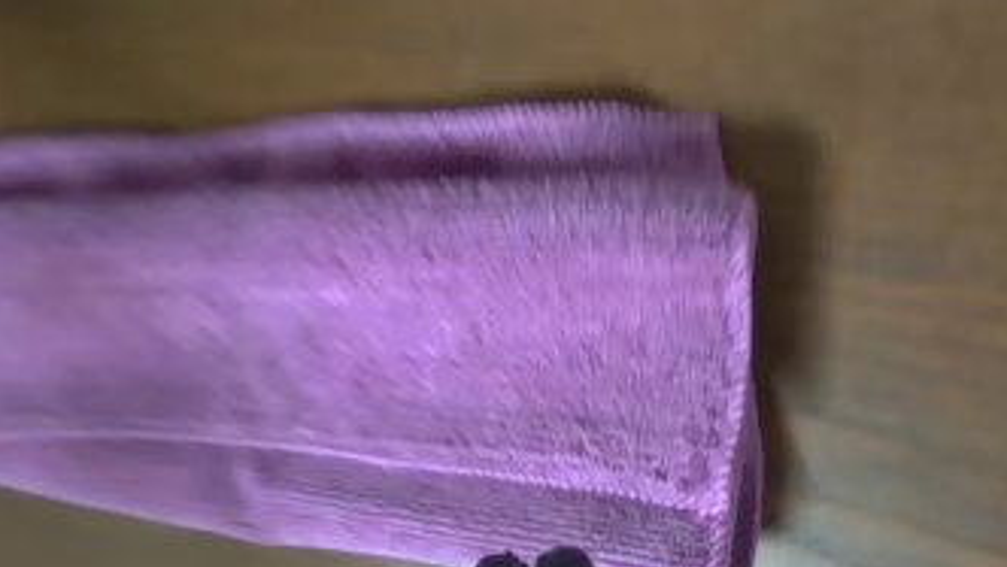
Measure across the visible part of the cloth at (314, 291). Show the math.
True size ≈ 12.0 cm
Edge pixels: (281, 545), (338, 115)
Size in the image = √((338 - 281)² + (545 - 115)²) = 434 px
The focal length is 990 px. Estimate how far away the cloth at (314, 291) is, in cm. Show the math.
Distance = focal length × true size / size in the image = 990 × 12.0 / 434 = 27.4 cm
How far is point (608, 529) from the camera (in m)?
0.23
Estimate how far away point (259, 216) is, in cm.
26.9
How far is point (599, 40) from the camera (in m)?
0.24
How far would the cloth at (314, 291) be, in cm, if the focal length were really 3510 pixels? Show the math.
Distance = focal length × true size / size in the image = 3510 × 12.0 / 434 = 97.1 cm
